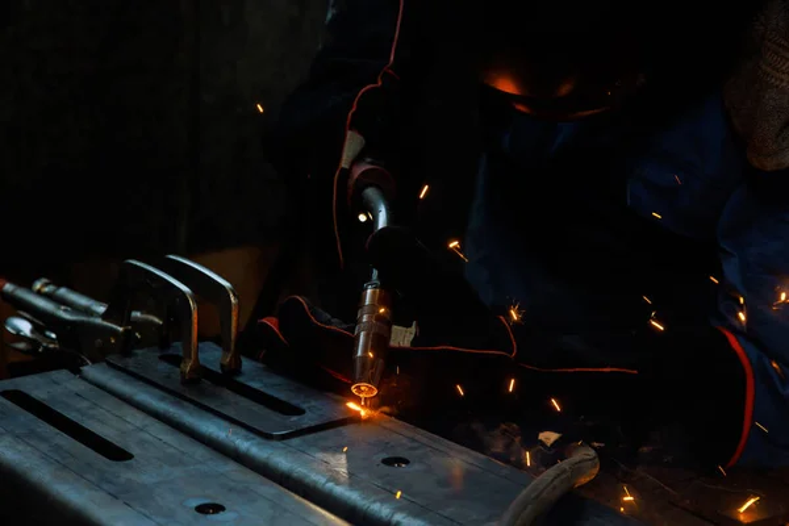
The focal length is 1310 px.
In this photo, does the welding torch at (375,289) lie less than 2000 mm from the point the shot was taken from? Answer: yes
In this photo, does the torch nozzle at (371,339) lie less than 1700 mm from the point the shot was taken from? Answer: yes
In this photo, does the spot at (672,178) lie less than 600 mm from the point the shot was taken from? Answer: no
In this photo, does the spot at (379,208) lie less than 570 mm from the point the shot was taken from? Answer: no
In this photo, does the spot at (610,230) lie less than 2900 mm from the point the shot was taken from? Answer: yes
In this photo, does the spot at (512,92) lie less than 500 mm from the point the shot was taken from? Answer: no
